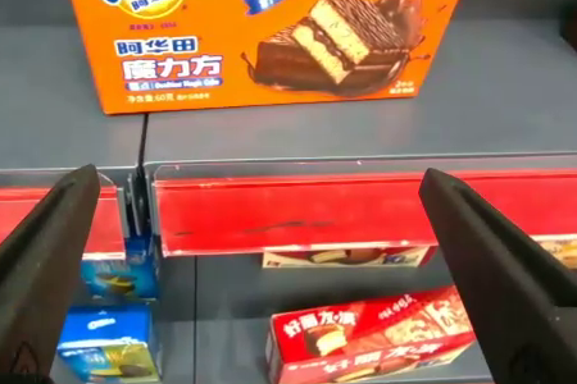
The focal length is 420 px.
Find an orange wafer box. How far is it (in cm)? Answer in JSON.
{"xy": [260, 33], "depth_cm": 20.5}
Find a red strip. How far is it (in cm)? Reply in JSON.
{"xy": [339, 206], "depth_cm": 21.3}
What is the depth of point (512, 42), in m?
0.281
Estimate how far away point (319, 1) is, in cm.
19.6
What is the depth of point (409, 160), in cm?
21.5
